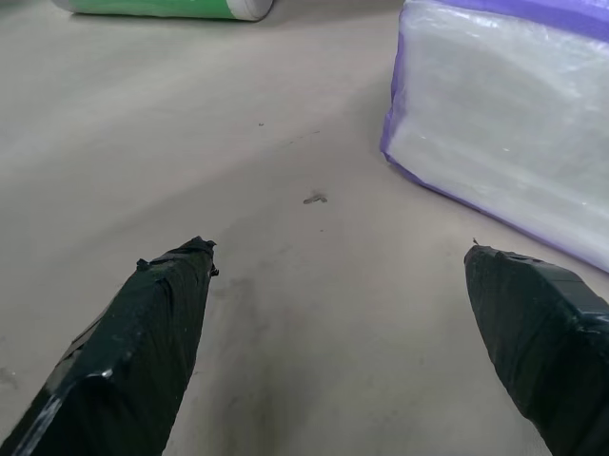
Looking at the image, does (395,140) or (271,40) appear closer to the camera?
(395,140)

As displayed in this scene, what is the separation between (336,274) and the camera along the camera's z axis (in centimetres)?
12.7

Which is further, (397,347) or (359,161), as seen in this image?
(359,161)

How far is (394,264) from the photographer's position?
0.128 m

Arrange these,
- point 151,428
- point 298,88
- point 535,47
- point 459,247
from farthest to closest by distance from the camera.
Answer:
point 298,88
point 459,247
point 535,47
point 151,428

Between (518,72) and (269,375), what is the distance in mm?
109

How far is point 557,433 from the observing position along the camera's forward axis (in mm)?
64

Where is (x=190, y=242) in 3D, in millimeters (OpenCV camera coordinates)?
(-29, 4, 100)

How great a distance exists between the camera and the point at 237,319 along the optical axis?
0.390 ft

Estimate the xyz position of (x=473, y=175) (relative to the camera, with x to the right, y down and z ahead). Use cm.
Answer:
(5.9, -1.8, 12.7)

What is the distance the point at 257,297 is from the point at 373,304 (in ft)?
0.123

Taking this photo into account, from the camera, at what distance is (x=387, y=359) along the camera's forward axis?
10.7 cm

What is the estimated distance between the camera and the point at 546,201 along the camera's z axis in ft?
0.388

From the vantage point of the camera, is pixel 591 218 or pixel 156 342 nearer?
pixel 156 342

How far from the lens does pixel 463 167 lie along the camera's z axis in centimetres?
12.8

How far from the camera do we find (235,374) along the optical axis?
108 millimetres

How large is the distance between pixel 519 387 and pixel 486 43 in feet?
0.283

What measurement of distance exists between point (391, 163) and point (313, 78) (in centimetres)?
7.3

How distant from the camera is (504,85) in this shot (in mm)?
104

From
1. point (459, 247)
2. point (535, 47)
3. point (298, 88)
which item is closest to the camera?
point (535, 47)

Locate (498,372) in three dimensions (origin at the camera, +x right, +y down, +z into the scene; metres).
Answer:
(0.044, 0.032, 0.082)

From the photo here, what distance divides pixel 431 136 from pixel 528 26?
0.042 meters

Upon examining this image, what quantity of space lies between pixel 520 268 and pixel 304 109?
129 millimetres
